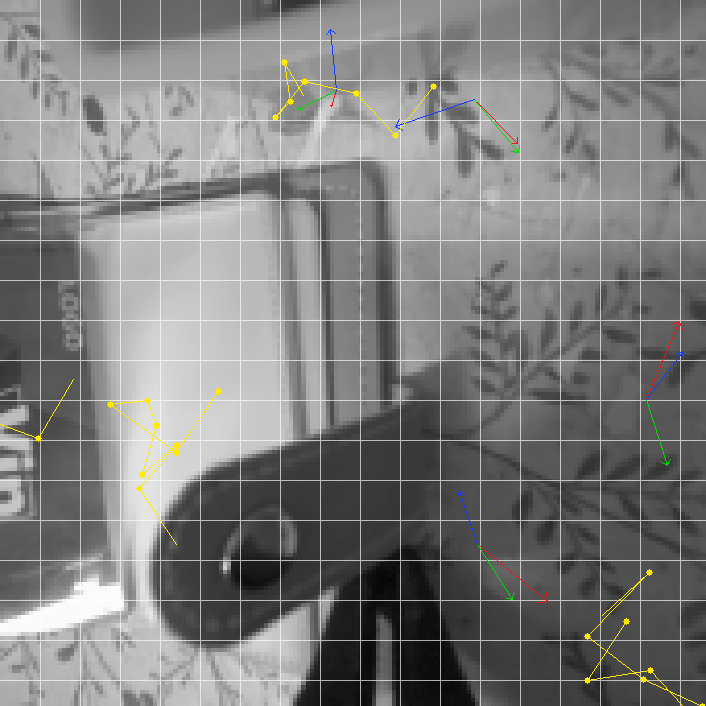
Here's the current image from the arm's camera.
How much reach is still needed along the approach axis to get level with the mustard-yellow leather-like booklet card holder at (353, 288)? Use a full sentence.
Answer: The approach-axis offset between the TCP and the mustard-yellow leather-like booklet card holder at (353, 288) is 2.0 centimetres.
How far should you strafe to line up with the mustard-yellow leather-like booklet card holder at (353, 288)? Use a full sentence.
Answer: With respect to the gripper tips, the lateral displacement of the mustard-yellow leather-like booklet card holder at (353, 288) is 0.6 centimetres left.
